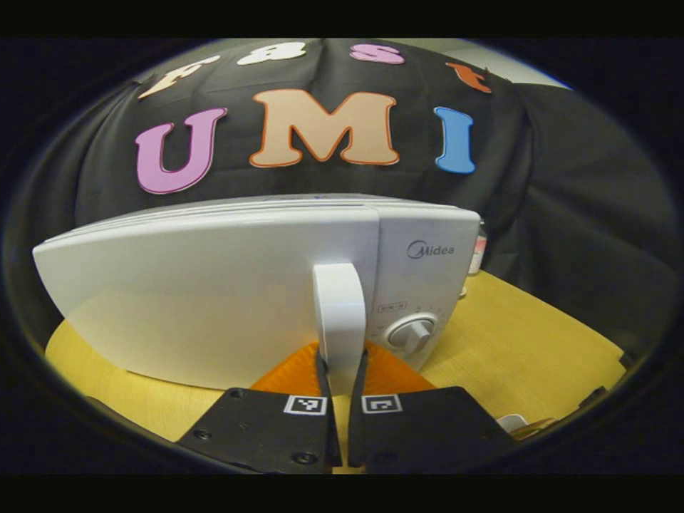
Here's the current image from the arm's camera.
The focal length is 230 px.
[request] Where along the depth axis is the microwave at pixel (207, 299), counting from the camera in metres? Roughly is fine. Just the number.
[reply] 0.12
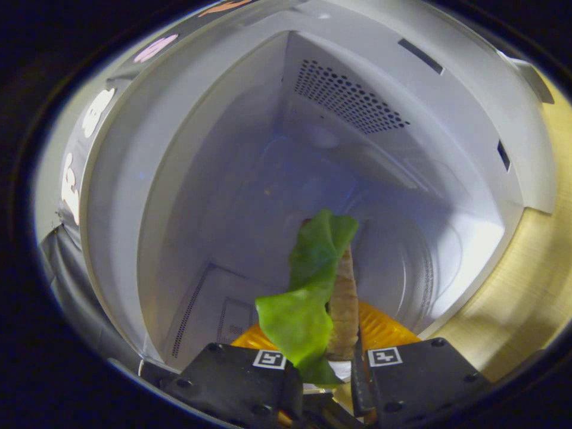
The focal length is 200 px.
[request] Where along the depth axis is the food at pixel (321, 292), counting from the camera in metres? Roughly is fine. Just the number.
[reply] 0.08
